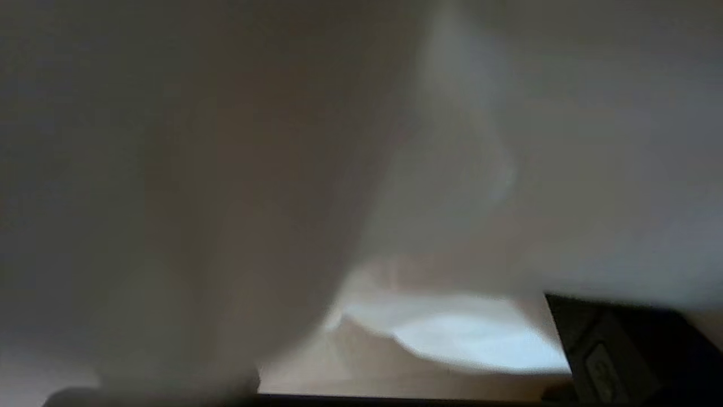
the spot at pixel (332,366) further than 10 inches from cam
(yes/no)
Yes
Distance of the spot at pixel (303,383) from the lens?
0.659 meters
